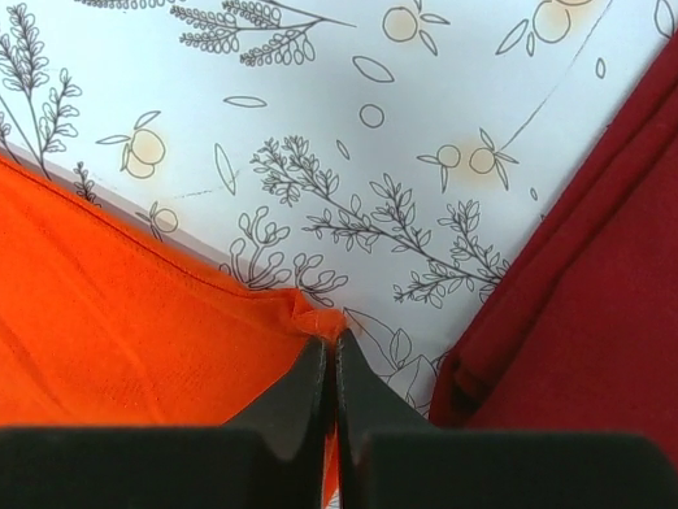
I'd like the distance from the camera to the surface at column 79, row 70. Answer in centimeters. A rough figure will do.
13 centimeters
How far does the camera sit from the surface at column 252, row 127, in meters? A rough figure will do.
0.14 meters
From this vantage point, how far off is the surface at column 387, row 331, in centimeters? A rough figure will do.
15 centimeters
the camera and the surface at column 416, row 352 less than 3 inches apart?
Nope
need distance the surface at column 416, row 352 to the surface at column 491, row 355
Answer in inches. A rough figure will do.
1 inch
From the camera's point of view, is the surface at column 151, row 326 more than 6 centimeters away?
Yep
